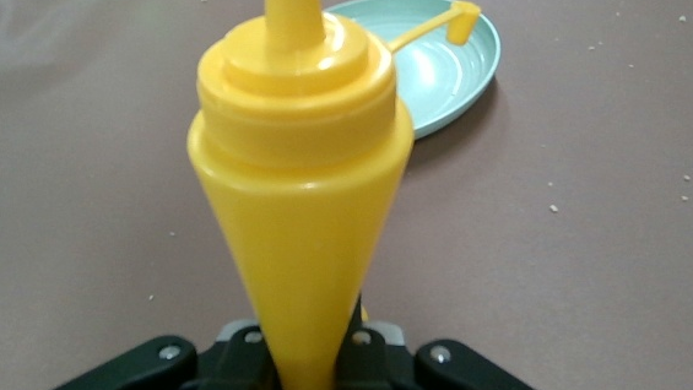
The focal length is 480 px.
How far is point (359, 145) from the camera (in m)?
0.084
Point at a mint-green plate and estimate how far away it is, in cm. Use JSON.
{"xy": [444, 76], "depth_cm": 37.2}
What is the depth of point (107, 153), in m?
0.400
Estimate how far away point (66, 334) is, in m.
0.276
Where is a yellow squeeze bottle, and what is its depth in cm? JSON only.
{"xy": [299, 140], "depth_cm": 7.9}
